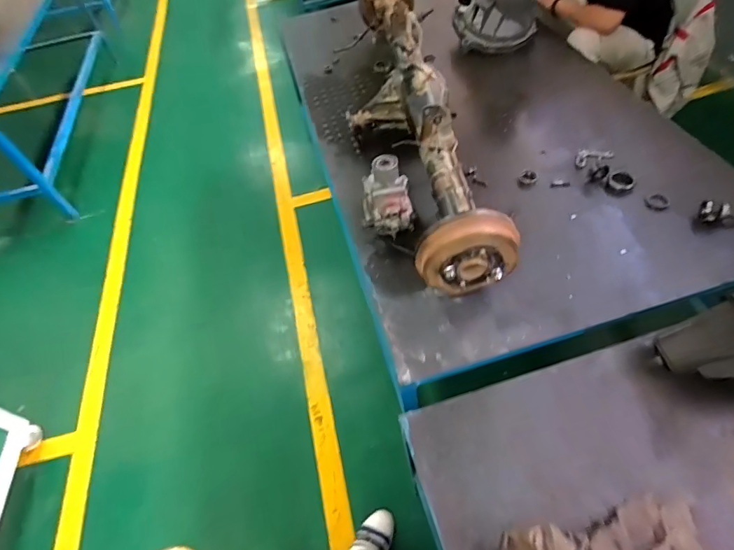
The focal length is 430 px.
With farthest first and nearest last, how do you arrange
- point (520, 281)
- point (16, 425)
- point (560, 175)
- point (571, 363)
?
point (16, 425) > point (560, 175) > point (520, 281) > point (571, 363)

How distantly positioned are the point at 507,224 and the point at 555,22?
1.547 meters

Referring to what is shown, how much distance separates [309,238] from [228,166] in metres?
0.984

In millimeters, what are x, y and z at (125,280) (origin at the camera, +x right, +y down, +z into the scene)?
(-1199, 30, 2115)

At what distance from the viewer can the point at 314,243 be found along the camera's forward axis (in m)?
2.138

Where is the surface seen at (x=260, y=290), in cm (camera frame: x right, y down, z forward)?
(-52.1, 7.7, 208.1)

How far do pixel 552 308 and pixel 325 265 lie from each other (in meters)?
1.194

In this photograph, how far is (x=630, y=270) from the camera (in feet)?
3.529

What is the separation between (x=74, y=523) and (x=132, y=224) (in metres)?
1.466

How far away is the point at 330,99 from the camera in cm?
171.3

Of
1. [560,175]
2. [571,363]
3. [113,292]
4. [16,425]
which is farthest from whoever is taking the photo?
[113,292]

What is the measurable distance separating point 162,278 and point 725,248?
223.2cm

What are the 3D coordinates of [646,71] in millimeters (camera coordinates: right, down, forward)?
(1339, -977, 2062)

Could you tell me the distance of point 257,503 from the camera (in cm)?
161.8

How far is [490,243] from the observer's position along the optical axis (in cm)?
92.1

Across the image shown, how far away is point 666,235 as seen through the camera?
3.987 ft

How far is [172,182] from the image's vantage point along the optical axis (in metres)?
2.671

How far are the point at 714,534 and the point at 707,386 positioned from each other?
0.264 metres

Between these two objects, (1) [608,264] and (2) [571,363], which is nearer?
(2) [571,363]

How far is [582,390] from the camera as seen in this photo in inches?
35.68

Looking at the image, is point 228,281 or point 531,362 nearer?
point 531,362

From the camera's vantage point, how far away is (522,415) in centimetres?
86.5

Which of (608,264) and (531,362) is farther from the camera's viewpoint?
(531,362)
